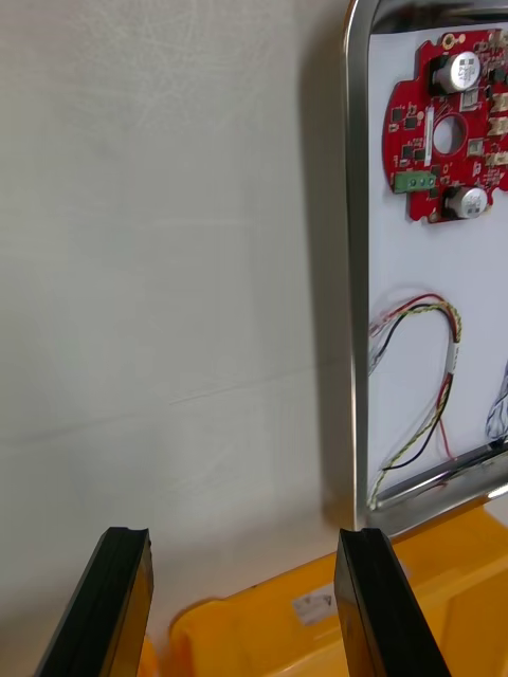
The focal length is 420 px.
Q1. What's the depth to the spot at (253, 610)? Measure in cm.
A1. Roughly 30.3 centimeters.

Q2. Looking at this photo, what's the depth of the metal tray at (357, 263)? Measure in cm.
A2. 20.4 centimeters.

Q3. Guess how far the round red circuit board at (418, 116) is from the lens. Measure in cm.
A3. The depth is 21.0 centimeters.

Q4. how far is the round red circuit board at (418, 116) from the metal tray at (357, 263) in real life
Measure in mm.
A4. Looks like 83 millimeters.

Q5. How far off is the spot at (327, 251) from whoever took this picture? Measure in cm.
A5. It's roughly 23.0 centimeters from the lens.

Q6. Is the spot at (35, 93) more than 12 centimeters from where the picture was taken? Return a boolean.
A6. true

